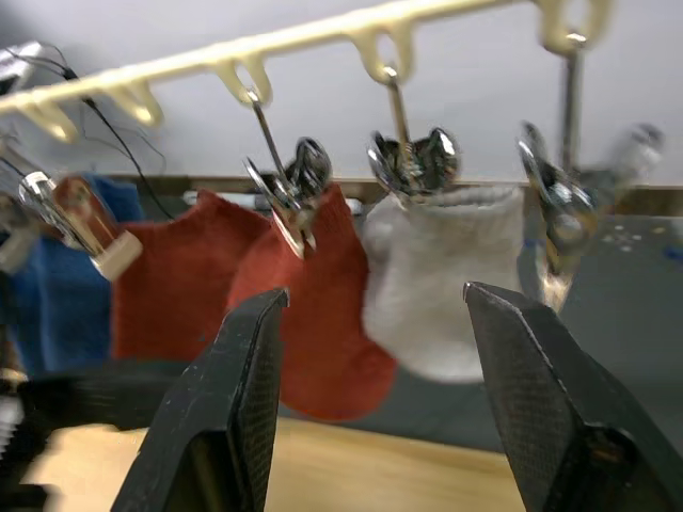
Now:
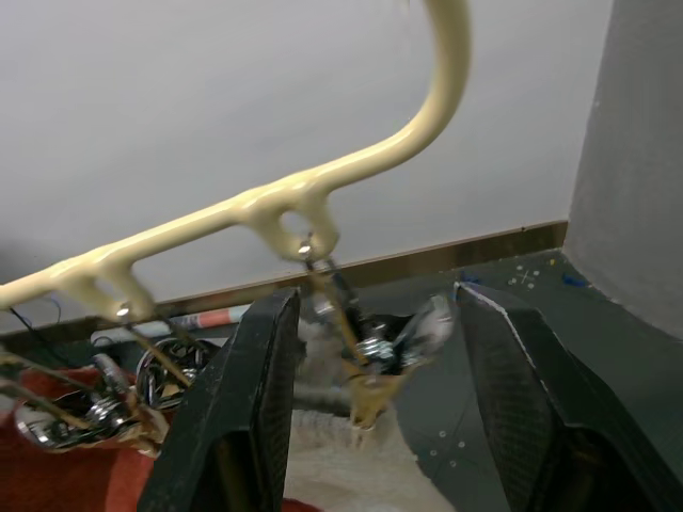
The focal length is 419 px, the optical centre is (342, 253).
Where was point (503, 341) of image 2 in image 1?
on the gripper
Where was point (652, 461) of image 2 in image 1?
on the gripper
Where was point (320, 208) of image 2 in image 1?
moved
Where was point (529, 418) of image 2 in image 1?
on the gripper
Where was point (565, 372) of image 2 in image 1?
on the gripper
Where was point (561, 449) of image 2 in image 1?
on the gripper
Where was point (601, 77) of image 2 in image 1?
out of view
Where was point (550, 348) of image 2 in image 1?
on the gripper
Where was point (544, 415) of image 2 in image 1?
on the gripper
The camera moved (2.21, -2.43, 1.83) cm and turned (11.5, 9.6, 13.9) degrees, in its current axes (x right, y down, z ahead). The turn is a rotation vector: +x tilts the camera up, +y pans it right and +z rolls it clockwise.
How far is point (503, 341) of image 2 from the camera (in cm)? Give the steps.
Same point in image 1: it moves with the camera, so can't triangulate
Depth by eye ≈ 7.9 cm
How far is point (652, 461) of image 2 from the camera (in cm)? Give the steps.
Same point in image 1: it moves with the camera, so can't triangulate
Depth by eye ≈ 5.7 cm
